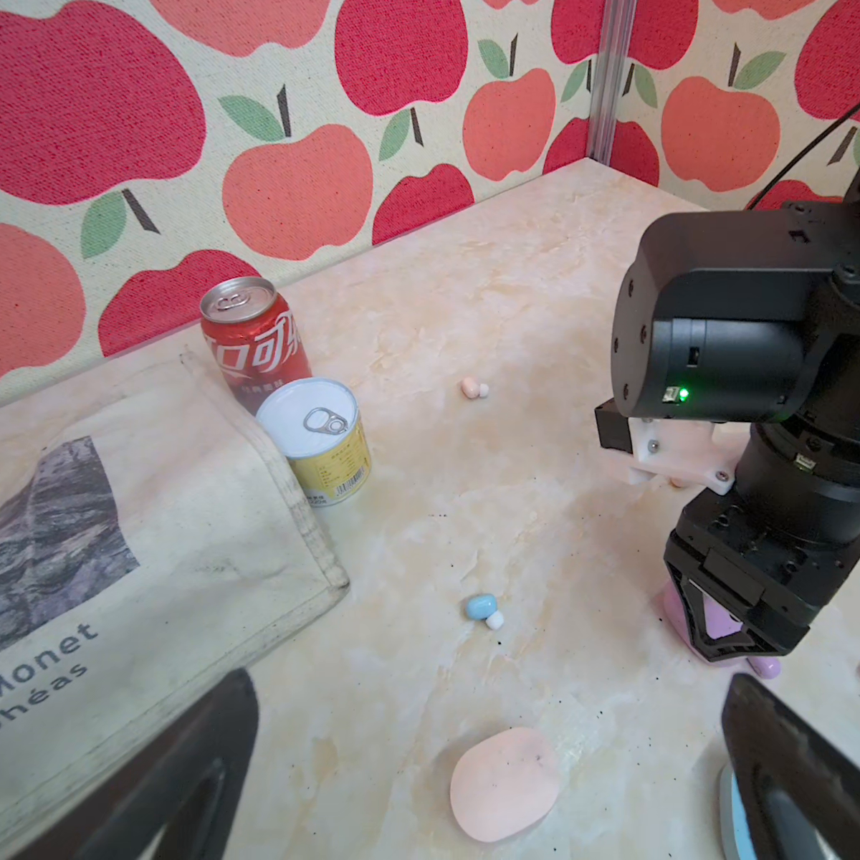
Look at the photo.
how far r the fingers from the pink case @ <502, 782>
That's about 19.7 cm.
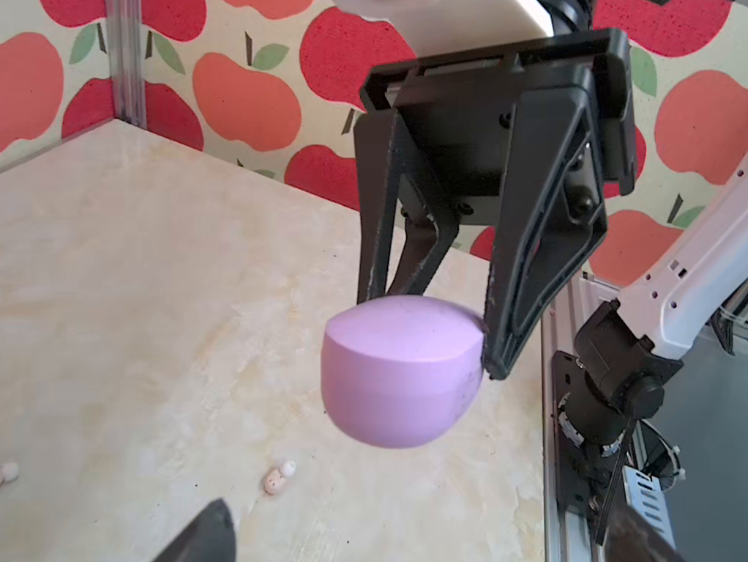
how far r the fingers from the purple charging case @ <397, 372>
That's about 3.1 cm.
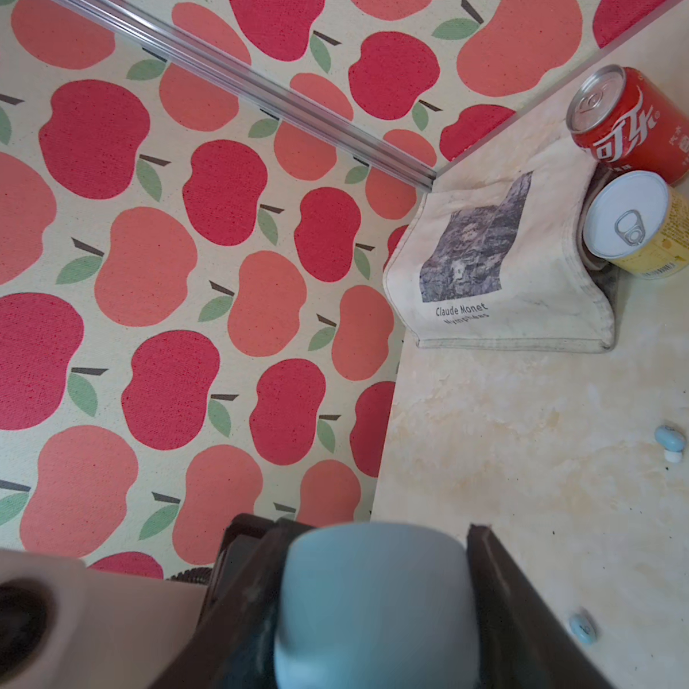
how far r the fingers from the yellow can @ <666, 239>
That's about 35.4 cm.
